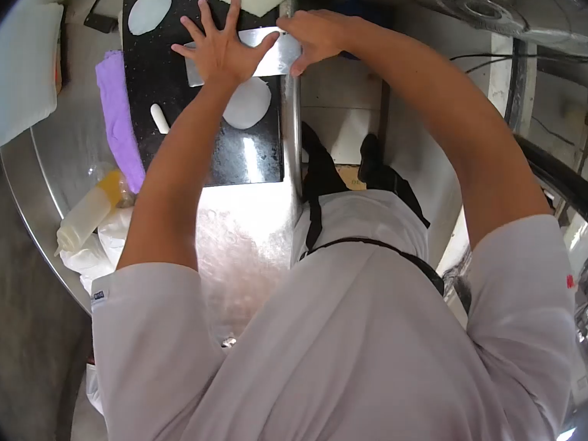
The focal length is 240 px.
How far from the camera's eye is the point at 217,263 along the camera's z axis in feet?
2.09

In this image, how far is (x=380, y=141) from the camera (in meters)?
1.20

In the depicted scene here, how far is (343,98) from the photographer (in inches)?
45.42

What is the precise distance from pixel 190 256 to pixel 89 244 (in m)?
0.63

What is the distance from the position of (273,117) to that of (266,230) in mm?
710

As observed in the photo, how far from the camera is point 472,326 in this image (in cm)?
13.3

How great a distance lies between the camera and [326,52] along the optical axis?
0.900 feet

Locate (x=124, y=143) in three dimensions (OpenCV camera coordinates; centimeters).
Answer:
(-37.5, -17.1, 40.3)

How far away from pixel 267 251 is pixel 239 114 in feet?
1.18

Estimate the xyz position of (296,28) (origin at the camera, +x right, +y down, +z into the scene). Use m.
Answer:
(-0.001, -0.288, 0.267)

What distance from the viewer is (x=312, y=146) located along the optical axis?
1.21 metres

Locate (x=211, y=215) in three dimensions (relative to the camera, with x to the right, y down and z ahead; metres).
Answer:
(-0.201, -0.013, 0.552)

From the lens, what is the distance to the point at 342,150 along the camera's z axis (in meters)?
1.28

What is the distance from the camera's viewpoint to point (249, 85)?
1.171 feet

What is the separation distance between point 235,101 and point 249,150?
101mm

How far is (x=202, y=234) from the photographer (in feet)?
1.90
